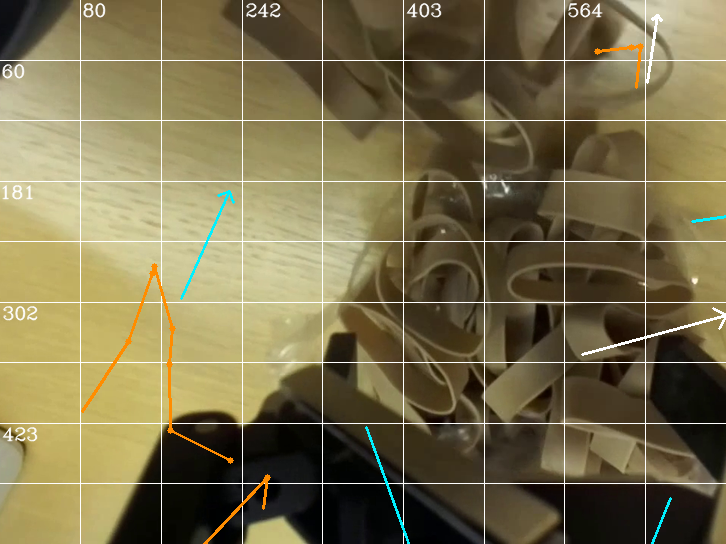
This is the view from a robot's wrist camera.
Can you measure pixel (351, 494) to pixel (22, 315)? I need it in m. Approx. 0.23 m.
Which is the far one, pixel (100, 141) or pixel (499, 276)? Pixel (100, 141).
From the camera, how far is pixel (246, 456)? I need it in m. Approx. 0.11 m.
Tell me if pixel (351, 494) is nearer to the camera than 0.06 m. No.
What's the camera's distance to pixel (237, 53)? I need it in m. Approx. 0.18 m.
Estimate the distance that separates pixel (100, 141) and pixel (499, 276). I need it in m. Approx. 0.15 m.
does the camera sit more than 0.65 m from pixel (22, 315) No.
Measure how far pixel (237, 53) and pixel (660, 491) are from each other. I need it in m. Approx. 0.17 m.
